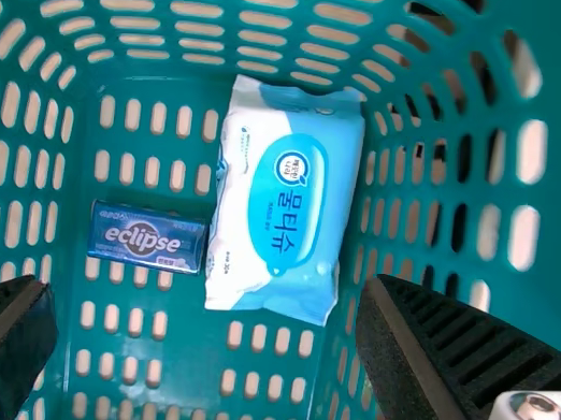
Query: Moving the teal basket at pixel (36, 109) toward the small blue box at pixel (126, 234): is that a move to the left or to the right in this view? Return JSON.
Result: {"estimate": "right"}
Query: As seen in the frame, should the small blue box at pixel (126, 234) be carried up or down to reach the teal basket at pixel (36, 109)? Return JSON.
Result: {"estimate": "up"}
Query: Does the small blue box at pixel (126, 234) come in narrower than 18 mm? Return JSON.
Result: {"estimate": false}
